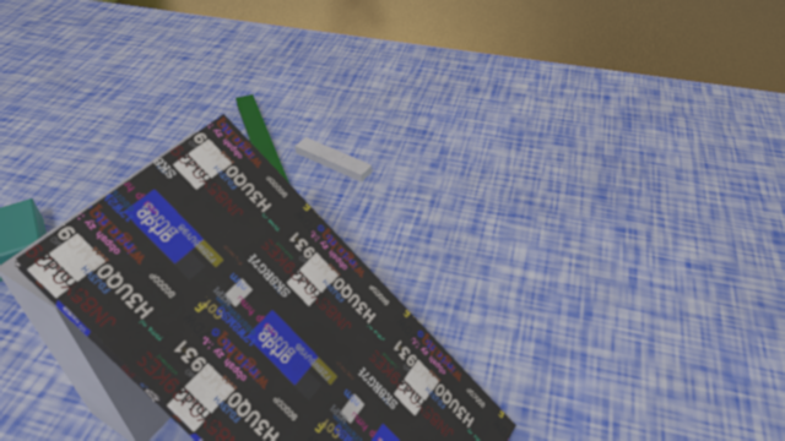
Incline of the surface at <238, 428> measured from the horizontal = 37 deg
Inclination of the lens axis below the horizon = 44 deg
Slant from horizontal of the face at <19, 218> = 0 deg
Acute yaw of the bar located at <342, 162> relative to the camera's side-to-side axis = 34 deg
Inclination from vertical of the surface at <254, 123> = 90 deg
